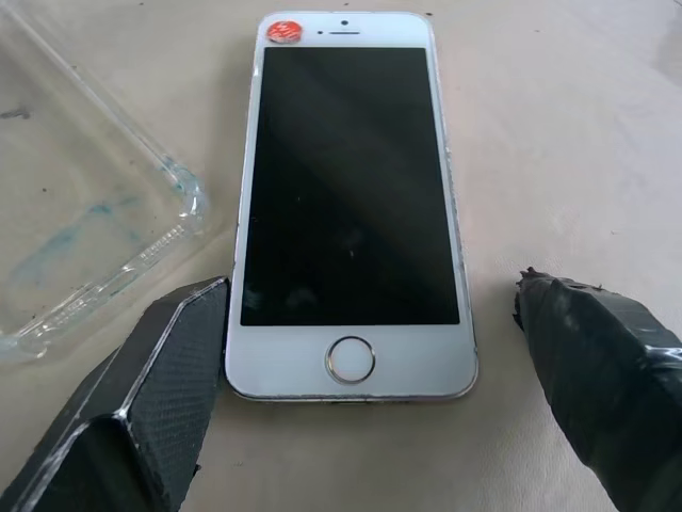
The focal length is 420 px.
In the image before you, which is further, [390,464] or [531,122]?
[531,122]

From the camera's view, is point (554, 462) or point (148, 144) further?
point (148, 144)

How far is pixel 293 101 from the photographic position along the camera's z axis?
11.8 cm

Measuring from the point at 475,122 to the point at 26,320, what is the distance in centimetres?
13.0

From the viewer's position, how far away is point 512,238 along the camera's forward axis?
11.0cm

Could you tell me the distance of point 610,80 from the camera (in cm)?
13.5

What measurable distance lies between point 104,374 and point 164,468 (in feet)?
0.056

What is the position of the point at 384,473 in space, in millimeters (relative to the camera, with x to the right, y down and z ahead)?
(10, 45, 86)

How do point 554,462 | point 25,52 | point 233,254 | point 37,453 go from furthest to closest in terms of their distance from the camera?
point 25,52
point 233,254
point 554,462
point 37,453

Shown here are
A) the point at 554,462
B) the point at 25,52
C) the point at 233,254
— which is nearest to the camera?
the point at 554,462

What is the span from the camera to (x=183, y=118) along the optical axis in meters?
0.123

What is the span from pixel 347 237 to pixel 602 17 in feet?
0.417

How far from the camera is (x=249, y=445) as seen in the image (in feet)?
0.288

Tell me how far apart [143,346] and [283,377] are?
3.2 cm

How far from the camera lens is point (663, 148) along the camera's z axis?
0.409 ft

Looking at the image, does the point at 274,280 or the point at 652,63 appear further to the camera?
the point at 652,63

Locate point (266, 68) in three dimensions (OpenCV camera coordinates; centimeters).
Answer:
(-2.0, -5.5, 12.3)

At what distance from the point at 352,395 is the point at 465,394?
0.088 ft

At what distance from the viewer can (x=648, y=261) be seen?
108 millimetres

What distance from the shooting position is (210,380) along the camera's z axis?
8.2 cm

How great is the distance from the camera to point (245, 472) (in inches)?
3.35

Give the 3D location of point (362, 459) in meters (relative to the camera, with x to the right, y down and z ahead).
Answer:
(0.006, 0.043, 0.087)

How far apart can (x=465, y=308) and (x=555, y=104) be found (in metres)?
0.079
